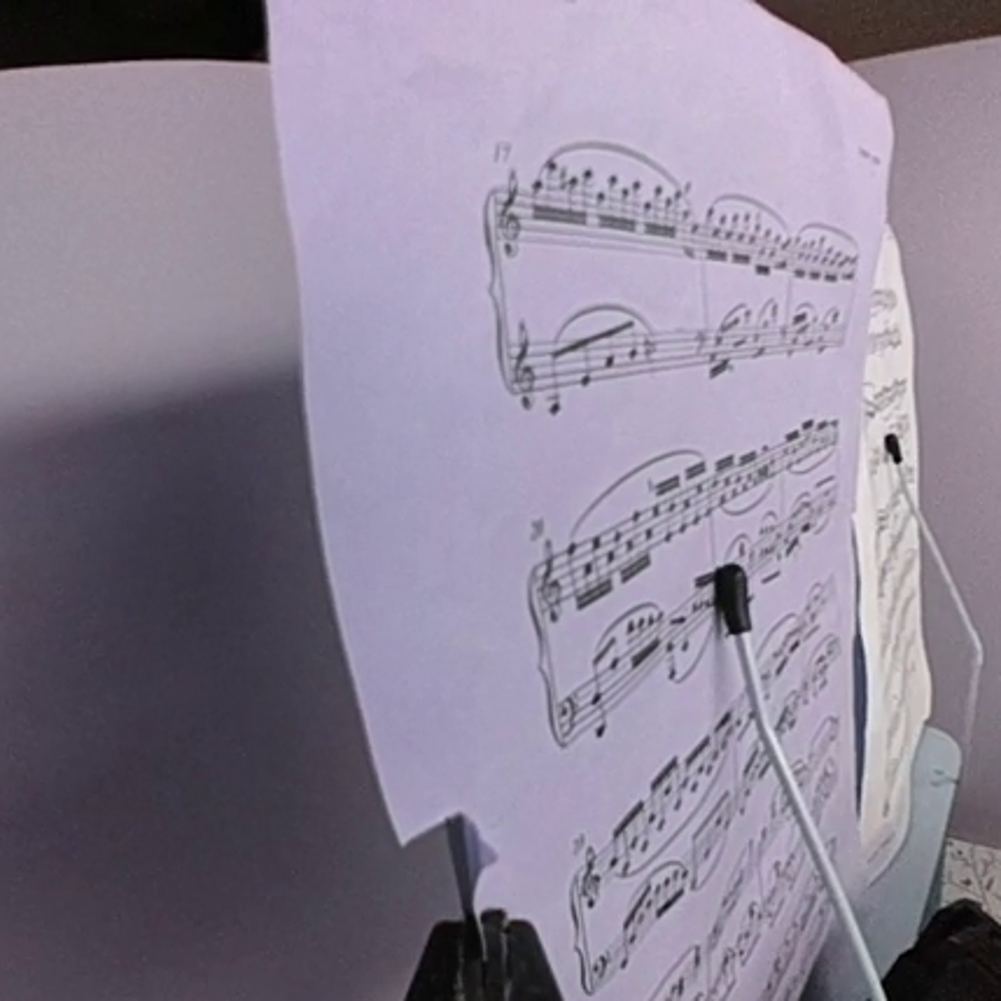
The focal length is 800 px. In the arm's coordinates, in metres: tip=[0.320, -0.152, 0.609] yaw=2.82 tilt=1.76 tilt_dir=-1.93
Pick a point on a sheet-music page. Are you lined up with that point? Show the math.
Sheet-music page: pixel (589, 222)
Going straight down, the gripper lands at: (483, 952)
Gap right in the image: about 0.030 m
Gap up in the image: about 0.033 m
Image right, in the arm's axes = (cos(yaw), sin(yaw)) = (cos(2.82), sin(2.82)) = (-0.949, 0.316)
Image up, in the arm's axes = (-sin(yaw), cos(yaw)) = (-0.316, -0.949)
Move = gap right * image right + gap up * image up = 0.030 * (-0.949, 0.316) + 0.033 * (-0.316, -0.949) = (-0.039, -0.022) m
Goal = tip + move = (0.320, -0.152) + (-0.039, -0.022) = (0.281, -0.174) m
Distance to move = sqrt((-0.039)^2 + (-0.022)^2) = 0.045 m
Lined up (within 0.02 m)? 0.045 >= 0.02, so no
